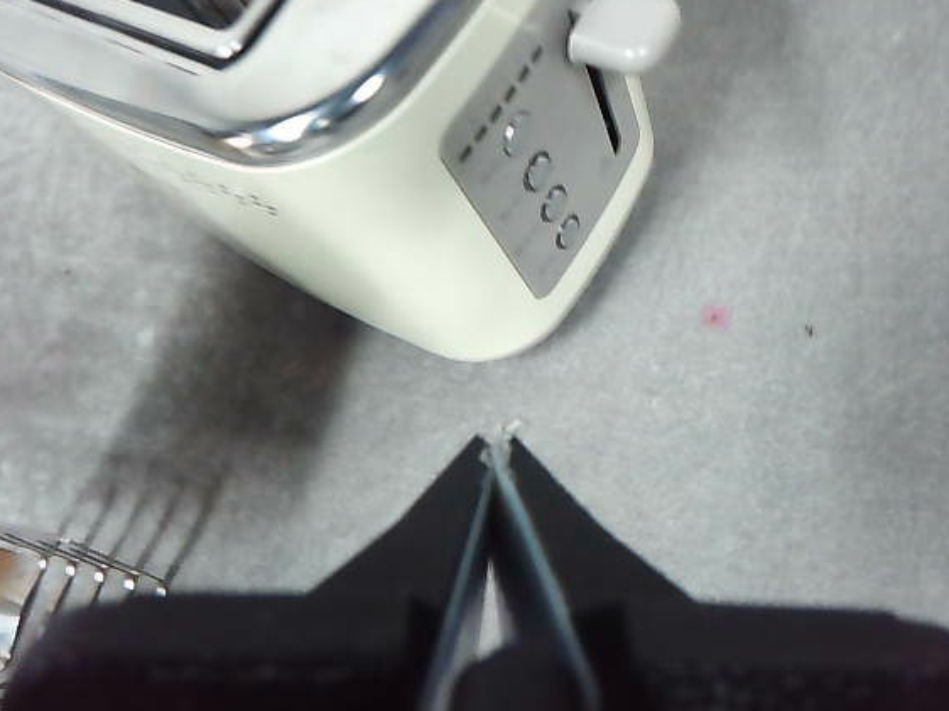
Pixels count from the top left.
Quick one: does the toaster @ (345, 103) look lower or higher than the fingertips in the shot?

higher

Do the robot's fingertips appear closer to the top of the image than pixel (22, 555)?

yes

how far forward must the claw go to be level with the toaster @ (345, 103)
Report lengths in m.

0.080 m

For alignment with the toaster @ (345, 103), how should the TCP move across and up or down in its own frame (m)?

0.040 m left, 0.050 m up

